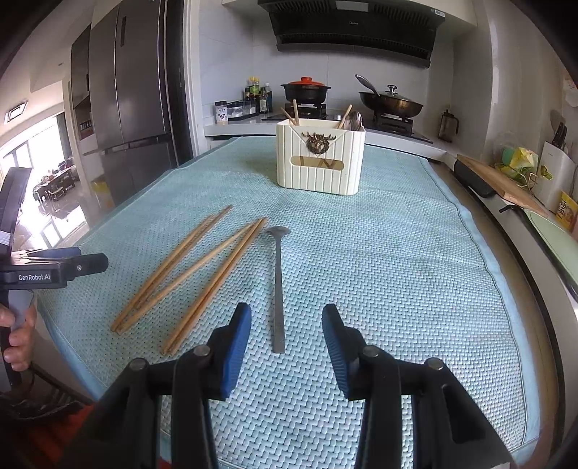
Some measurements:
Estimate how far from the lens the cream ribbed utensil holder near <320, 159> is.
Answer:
14.4 inches
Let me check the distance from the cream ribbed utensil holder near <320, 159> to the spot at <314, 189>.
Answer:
2.4 inches
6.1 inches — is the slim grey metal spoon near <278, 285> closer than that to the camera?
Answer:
no
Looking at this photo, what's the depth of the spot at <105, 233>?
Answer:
12.7 inches
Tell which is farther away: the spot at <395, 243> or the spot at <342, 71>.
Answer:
the spot at <342, 71>
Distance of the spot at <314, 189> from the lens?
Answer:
16.0 inches
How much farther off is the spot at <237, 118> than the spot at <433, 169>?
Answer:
13.0 inches
